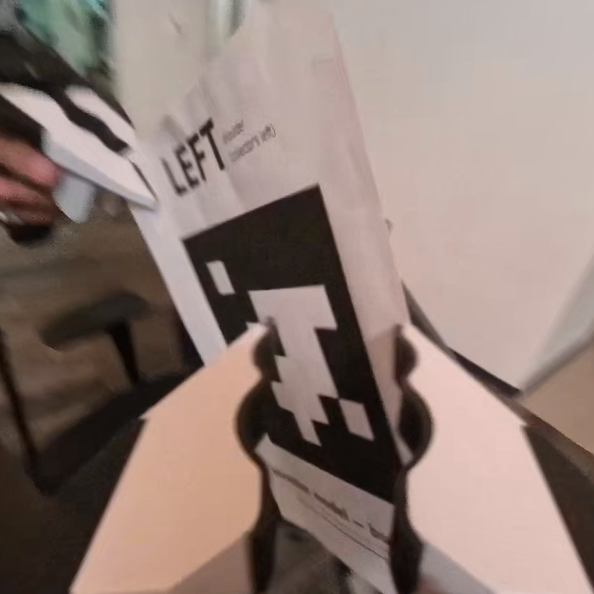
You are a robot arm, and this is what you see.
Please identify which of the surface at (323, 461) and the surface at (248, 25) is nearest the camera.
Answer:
The surface at (248, 25).
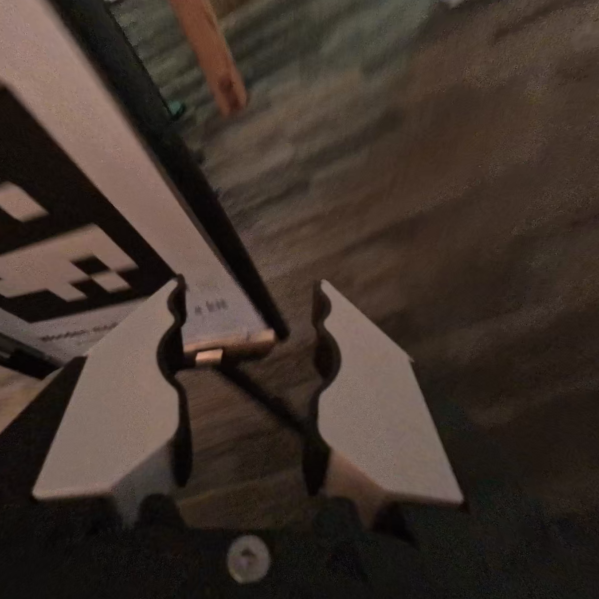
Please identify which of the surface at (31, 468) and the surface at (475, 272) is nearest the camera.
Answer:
The surface at (31, 468).
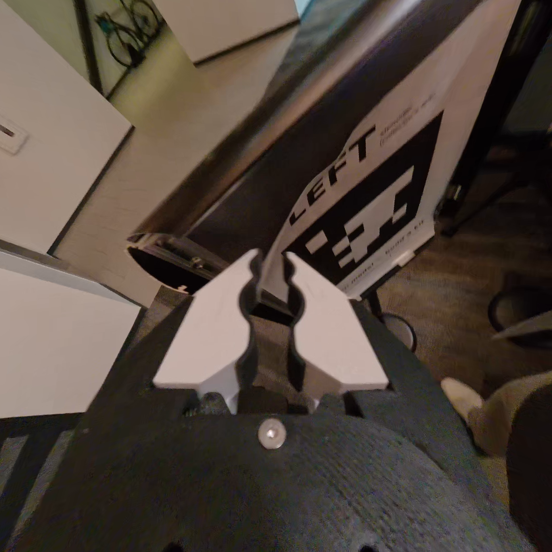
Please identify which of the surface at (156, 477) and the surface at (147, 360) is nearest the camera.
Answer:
The surface at (156, 477).
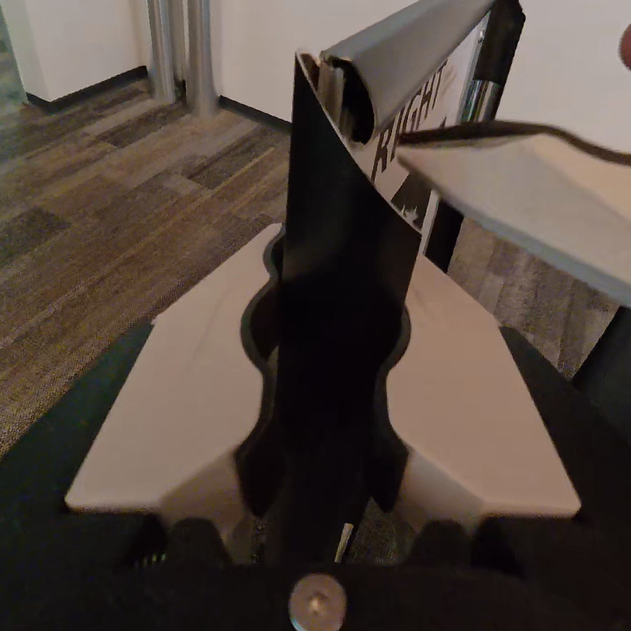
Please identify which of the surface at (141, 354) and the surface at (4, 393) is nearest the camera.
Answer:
The surface at (141, 354).
